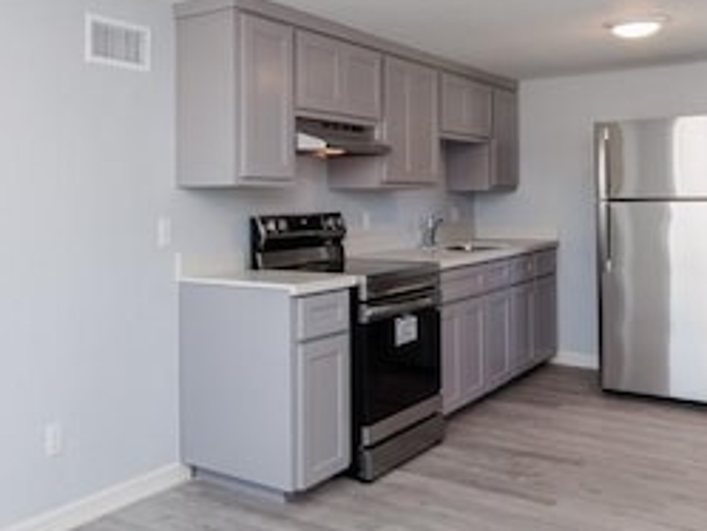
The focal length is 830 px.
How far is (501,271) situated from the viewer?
215 inches

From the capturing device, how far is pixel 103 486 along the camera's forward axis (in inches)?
137

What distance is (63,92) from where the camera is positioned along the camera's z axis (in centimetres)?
316

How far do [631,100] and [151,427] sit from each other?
13.6 feet

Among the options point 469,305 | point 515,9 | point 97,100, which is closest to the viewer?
point 97,100

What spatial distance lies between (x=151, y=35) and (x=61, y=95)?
59 centimetres

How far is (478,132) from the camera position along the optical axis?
5.73 meters

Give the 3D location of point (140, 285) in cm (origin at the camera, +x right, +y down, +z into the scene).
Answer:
(-96, 8, 362)

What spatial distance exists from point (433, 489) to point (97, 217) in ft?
6.18

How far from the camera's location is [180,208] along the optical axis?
3.79 metres

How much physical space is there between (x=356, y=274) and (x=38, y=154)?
1.62 meters

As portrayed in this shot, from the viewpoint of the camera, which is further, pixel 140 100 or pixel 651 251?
pixel 651 251

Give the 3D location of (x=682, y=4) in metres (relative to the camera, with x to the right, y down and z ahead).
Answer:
(1.52, -1.24, 3.94)

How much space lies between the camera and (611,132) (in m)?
5.38

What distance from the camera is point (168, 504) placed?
11.8ft

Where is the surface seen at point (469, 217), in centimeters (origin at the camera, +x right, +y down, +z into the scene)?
(89, -41, 664)

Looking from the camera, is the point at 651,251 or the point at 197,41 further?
the point at 651,251

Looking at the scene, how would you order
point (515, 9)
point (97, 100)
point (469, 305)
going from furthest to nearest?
1. point (469, 305)
2. point (515, 9)
3. point (97, 100)

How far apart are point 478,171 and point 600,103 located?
3.43 ft

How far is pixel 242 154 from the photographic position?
11.6 ft

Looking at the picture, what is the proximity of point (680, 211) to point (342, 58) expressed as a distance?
7.78ft

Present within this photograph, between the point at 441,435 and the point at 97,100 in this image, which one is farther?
the point at 441,435

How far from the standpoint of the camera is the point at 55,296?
3204 mm
